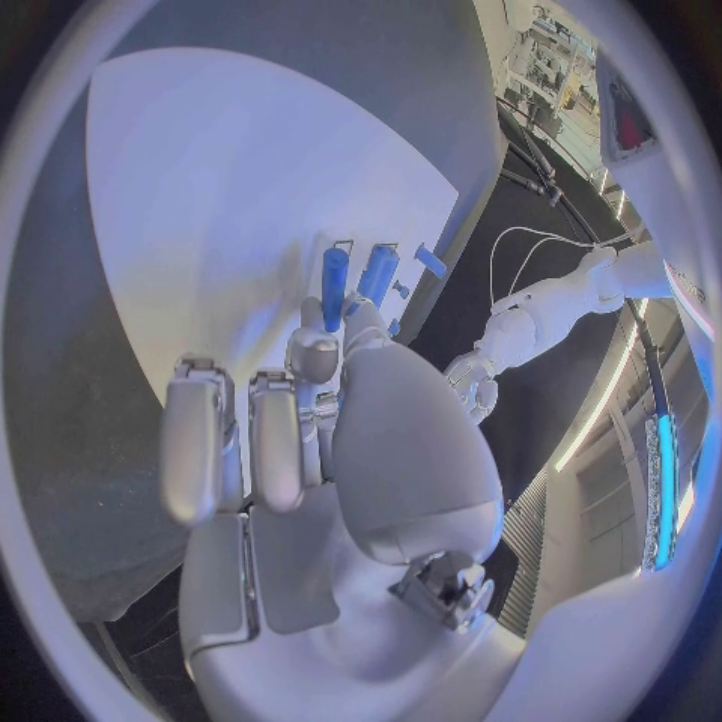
The camera sees point (506, 540) at a depth of 34.8 inches.
Measured from the camera, point (221, 260) is 3.1 inches away.
The vector from point (220, 352) to point (506, 540) has a length of 64.0 inches.
Relative to the camera, point (415, 158) sits at a depth of 5.5 inches.
As the crow flies, point (235, 244) to point (221, 260) is 0.4 inches.
The camera is separated from point (501, 193) by 19.3 inches.
The scene depth at point (235, 244) is 3.1 inches.
